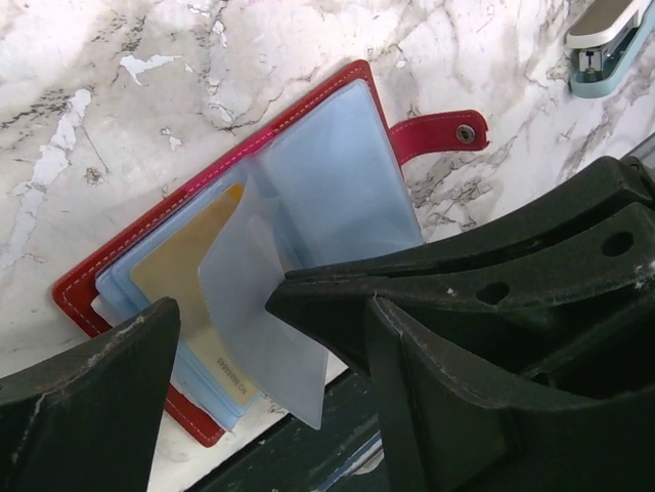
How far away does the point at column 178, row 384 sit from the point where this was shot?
about 17.3cm

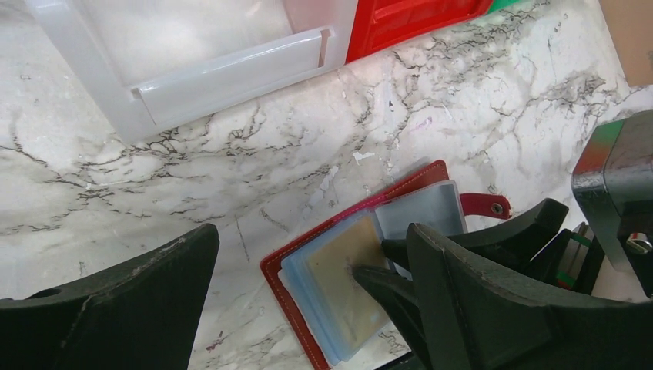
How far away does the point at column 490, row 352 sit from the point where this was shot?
about 7.6cm

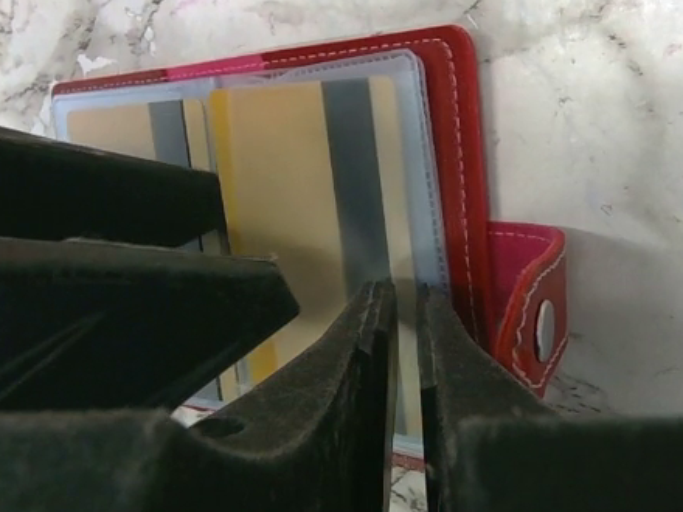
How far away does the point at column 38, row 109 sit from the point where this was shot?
about 24.9cm

